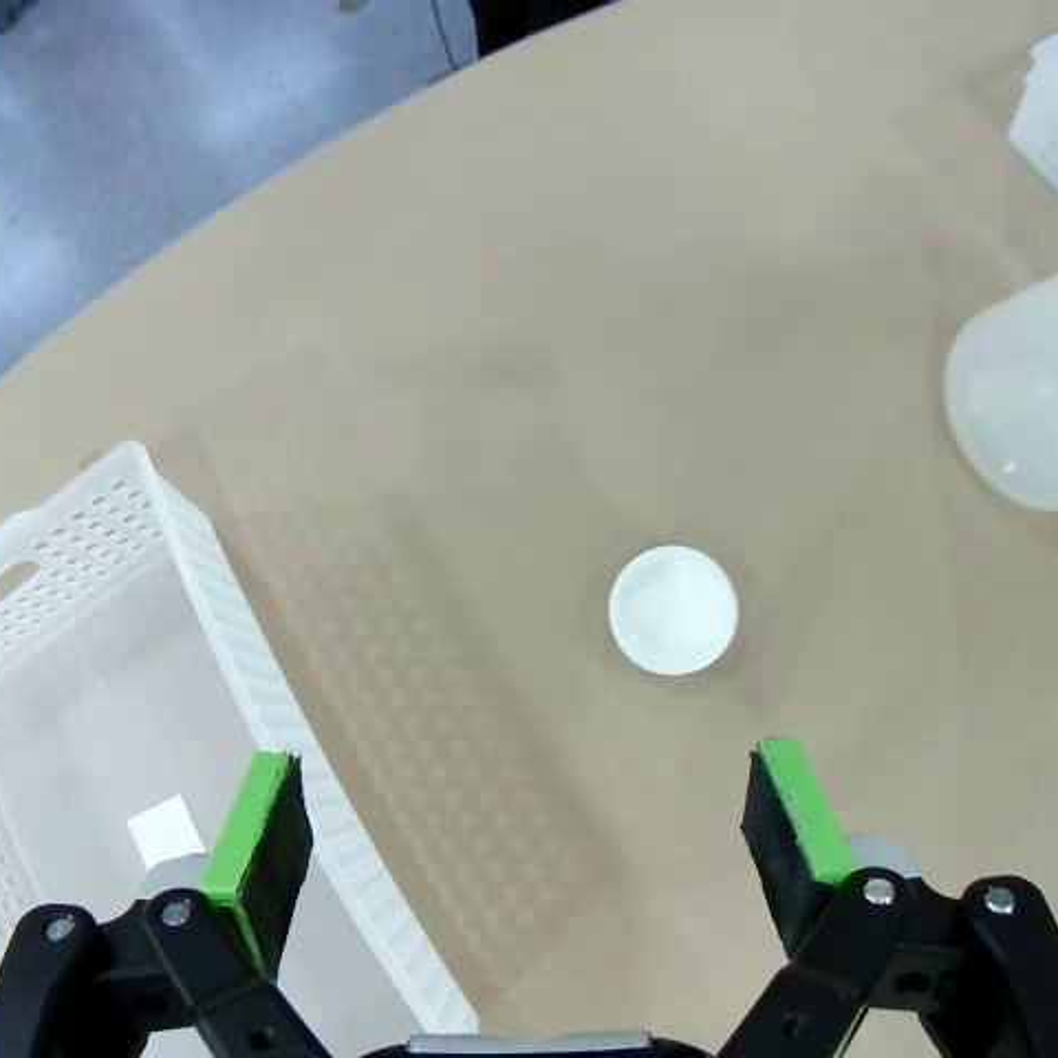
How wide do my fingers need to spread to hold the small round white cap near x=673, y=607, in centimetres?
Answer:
5.4 centimetres.
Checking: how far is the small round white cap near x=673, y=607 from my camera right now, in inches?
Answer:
12.7 inches.
